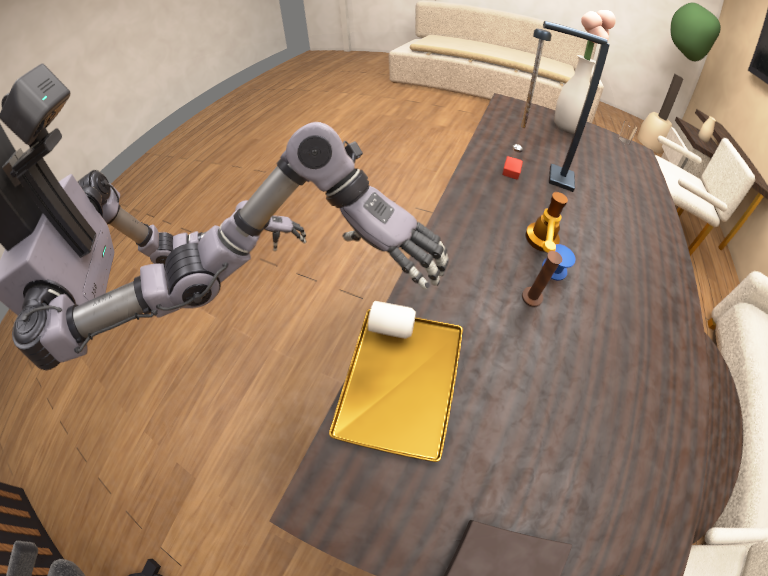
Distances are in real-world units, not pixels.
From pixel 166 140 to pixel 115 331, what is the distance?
104.16 inches

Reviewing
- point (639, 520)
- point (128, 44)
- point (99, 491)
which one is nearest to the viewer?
point (639, 520)

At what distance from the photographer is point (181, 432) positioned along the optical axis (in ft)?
4.150

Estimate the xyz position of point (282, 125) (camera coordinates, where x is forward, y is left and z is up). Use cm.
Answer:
(285.1, 100.5, 161.0)

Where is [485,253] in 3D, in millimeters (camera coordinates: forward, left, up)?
(840, -271, 92)

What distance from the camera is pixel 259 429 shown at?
129.5 cm

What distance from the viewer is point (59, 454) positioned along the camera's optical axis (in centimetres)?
108.6

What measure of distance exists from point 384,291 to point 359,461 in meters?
1.178

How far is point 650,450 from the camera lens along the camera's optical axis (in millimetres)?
507

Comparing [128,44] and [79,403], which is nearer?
[79,403]

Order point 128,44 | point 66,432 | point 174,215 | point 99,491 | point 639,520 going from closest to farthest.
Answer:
point 639,520
point 99,491
point 66,432
point 174,215
point 128,44

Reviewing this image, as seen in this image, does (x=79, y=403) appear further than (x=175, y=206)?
No

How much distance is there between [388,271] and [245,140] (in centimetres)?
214.0

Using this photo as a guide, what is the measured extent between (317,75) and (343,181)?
4.388m

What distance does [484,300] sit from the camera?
75.7cm

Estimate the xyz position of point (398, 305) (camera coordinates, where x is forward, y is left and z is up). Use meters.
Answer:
(0.758, -0.034, -0.041)

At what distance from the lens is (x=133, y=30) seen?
231.5 cm

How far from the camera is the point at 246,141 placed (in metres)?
2.723

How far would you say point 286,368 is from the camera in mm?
1465

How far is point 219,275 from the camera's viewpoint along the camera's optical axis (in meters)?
0.504

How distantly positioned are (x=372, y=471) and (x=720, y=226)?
3865 mm

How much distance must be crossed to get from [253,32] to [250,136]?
3.369 metres

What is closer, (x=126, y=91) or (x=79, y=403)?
(x=79, y=403)
